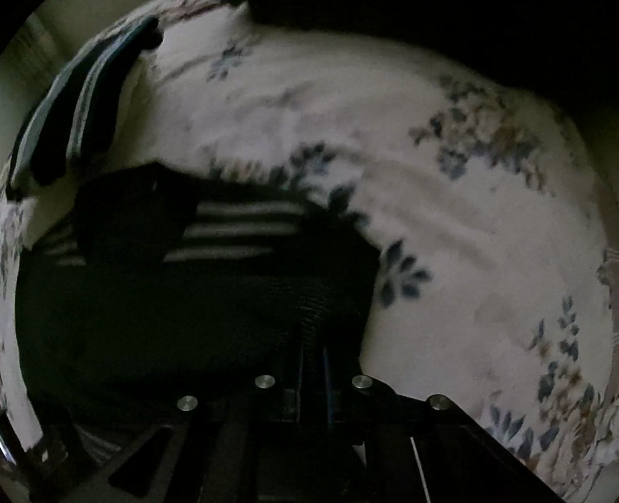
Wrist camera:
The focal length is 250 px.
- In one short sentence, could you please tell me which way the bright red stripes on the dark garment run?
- The stripes on the dark garment are greyish rather than bright red, and they run roughly sideways in the photo.
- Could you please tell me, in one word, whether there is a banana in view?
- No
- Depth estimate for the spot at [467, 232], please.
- 215 mm
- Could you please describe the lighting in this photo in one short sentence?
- The lighting is dim, leaving the darker areas with little visible detail.
